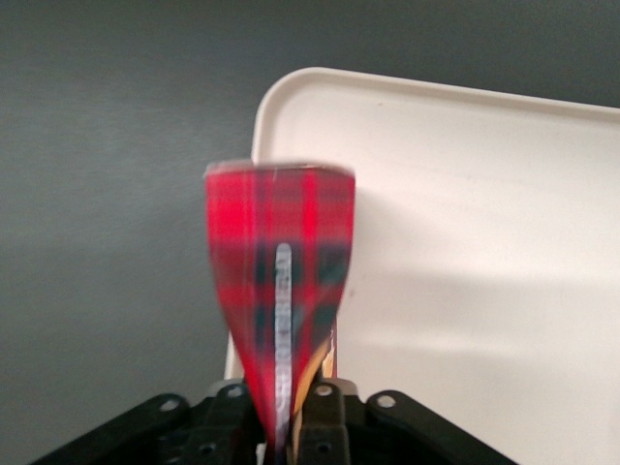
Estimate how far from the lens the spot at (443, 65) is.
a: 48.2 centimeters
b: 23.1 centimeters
b
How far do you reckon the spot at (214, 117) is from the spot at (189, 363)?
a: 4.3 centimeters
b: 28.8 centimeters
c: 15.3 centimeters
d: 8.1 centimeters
c
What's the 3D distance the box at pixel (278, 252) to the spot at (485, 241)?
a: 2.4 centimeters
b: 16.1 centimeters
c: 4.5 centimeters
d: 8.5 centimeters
b
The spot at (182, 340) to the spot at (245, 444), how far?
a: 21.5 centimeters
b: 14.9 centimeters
b
